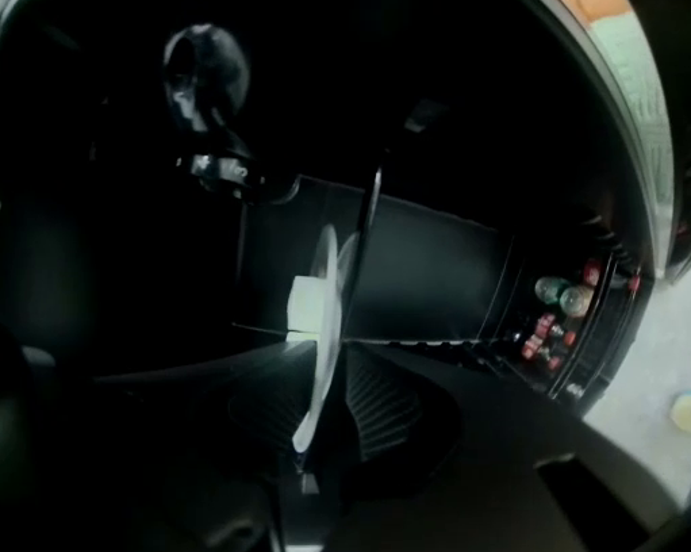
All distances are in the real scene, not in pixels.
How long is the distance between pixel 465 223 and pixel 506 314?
0.919 ft

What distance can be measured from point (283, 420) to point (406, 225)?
0.327m

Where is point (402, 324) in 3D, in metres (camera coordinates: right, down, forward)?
(0.115, 0.099, 0.413)

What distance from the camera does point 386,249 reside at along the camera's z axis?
1.156 ft

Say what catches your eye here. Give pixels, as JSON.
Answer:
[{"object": "thin white plate", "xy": [329, 292]}, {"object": "small white block", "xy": [306, 309]}]

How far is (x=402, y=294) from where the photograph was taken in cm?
38.8

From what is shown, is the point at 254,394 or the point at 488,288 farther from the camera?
the point at 488,288

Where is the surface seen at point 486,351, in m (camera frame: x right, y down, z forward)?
(0.335, 0.189, 0.436)

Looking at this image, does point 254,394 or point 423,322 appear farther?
point 423,322

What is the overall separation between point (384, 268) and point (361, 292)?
0.201 feet

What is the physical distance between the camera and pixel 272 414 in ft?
0.250

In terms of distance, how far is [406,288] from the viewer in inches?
15.14

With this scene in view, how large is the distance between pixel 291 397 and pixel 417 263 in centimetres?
33.1

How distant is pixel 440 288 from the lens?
39.5 centimetres

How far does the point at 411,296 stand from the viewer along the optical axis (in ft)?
1.289

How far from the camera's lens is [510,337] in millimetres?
454

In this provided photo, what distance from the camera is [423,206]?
331 millimetres
